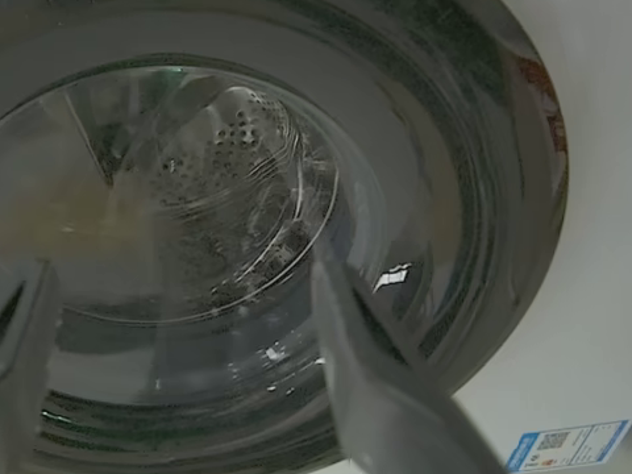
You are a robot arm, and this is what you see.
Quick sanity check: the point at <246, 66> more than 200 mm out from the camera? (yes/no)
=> yes
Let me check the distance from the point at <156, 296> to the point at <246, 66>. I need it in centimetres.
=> 23.6 cm
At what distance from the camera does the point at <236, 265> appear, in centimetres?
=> 51.6 cm
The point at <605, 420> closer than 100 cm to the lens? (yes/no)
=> yes
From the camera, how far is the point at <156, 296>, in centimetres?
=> 51.2 cm
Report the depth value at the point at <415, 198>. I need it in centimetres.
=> 43.1 cm
